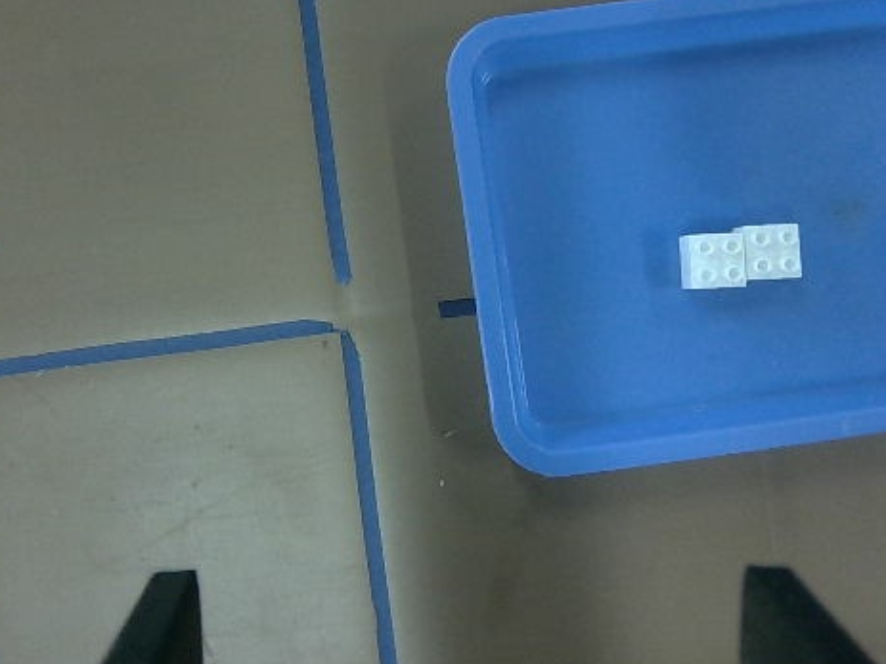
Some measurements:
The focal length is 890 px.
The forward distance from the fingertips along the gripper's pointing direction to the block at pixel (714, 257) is 36 centimetres.
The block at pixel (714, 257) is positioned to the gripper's right.
